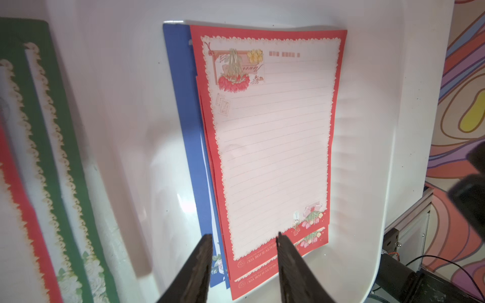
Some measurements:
Looking down the gripper's axis, how far ahead of the tips is the red-bordered sheet at [268, 76]?
126 mm.

Is the red-bordered sheet at [268, 76] sitting left or right of the fingertips?
Right.

What up/down adjustment of the end effector, in its own frame, centers it on the red-bordered sheet at [268, 76]?
Up 72 mm.

